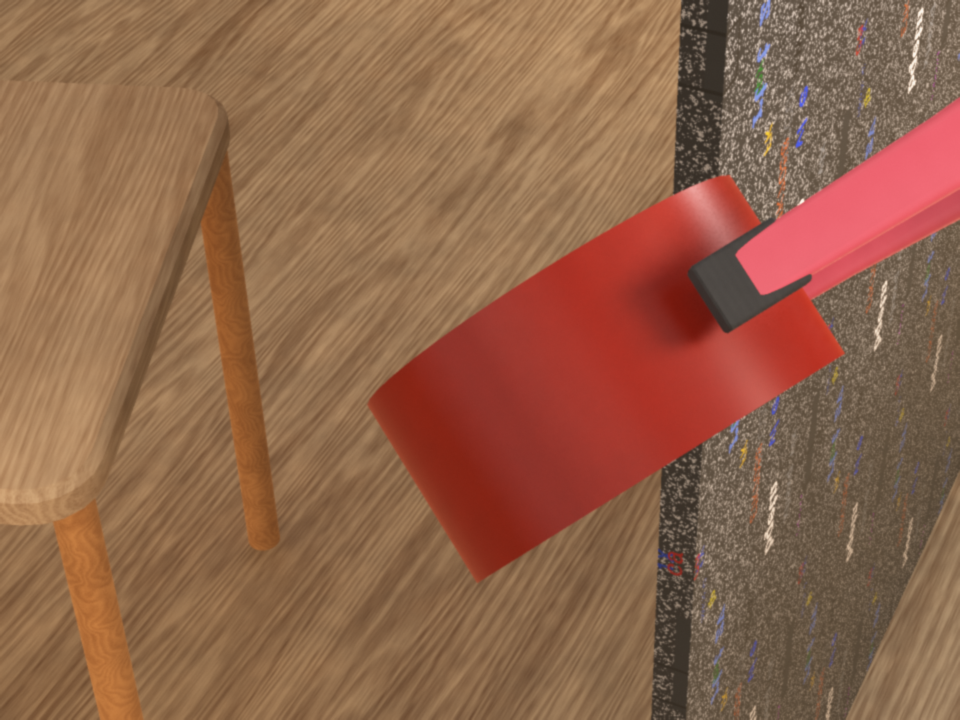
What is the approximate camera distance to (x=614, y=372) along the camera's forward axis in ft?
1.373

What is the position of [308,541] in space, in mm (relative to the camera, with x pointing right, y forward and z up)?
(-152, 1792, -161)

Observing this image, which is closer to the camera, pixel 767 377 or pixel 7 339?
pixel 767 377

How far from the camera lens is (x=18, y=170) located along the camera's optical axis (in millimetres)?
1439

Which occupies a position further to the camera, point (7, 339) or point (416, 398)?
point (7, 339)

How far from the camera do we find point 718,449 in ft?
3.240

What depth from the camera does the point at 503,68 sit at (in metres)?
2.358

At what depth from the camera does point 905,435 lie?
1498mm

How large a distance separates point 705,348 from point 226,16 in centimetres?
211.3

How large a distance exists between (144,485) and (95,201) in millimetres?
499

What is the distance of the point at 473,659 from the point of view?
1684 millimetres

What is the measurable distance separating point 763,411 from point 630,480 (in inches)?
25.44

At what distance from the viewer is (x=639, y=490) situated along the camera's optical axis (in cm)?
182.8

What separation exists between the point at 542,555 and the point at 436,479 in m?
1.335

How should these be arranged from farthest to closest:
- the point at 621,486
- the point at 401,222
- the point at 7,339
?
the point at 401,222, the point at 7,339, the point at 621,486

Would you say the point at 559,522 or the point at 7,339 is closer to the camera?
the point at 559,522

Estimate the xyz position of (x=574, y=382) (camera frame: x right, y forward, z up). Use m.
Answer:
(0.020, 0.419, -0.005)

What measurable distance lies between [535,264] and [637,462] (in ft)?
5.468

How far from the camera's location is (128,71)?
2.376 metres

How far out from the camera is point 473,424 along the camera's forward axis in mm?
430

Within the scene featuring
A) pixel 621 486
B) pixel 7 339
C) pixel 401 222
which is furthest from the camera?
pixel 401 222

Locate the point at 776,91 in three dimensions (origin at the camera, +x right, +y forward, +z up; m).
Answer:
(0.132, 0.900, 0.120)

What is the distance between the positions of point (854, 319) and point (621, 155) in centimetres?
103.9
